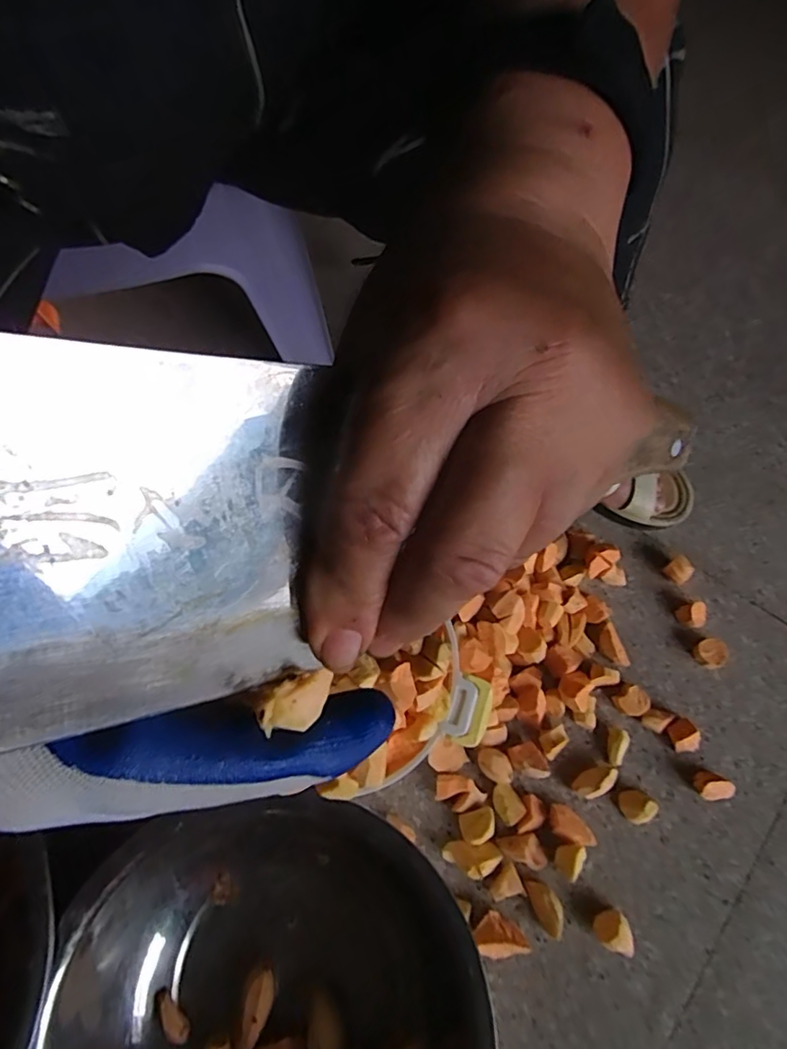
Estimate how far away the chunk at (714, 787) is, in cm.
55.1
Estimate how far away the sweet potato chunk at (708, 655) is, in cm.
59.0
